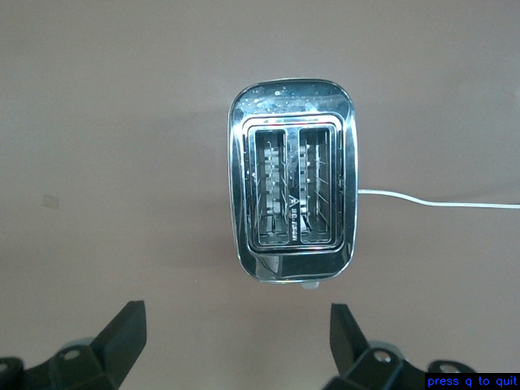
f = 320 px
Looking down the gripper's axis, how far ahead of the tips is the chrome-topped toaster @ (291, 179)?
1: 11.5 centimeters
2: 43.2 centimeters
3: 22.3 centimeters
3: 22.3 centimeters

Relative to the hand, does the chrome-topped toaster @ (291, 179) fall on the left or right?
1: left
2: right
2: right

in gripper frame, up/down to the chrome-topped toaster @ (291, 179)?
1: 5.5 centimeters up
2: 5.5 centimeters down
1: 5.5 centimeters up

